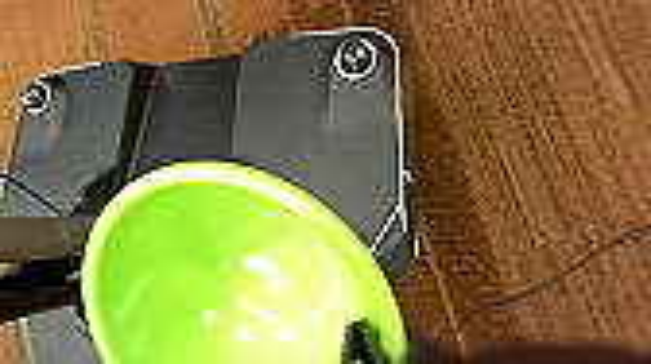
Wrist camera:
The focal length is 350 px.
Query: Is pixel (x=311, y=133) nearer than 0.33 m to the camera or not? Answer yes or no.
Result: No
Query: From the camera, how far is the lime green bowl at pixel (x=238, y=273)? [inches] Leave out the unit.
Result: 6.6
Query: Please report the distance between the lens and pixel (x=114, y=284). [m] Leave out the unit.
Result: 0.143
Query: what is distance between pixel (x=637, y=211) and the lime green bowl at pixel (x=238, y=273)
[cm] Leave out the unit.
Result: 73.7
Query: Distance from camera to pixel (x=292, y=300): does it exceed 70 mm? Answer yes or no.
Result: Yes
